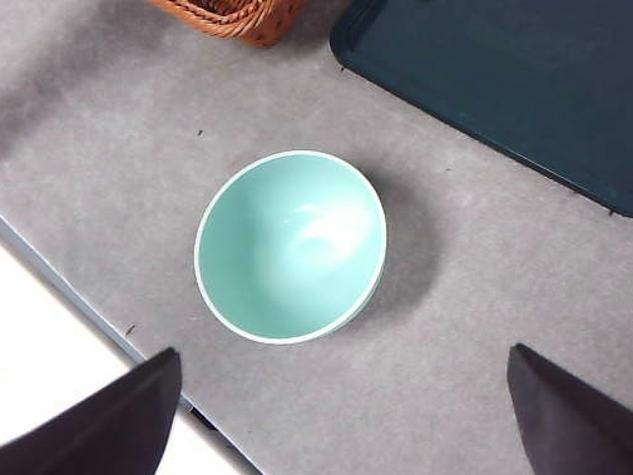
Q: Report the depth value at the spot at (508, 199).
A: 357 mm
Q: If I drew a straight line from the spot at (603, 181) to the spot at (99, 474), how long would it be?
A: 332 mm
Q: What distance is the spot at (603, 181) from the camera at?
A: 339 mm
Q: farther from camera: the spot at (562, 176) or the spot at (107, 218)?
A: The spot at (107, 218)
Q: is the spot at (99, 474) behind the spot at (574, 162) depth-wise
A: No
Q: Could you check if the spot at (326, 317) is closer to the camera than 170 mm?
A: No
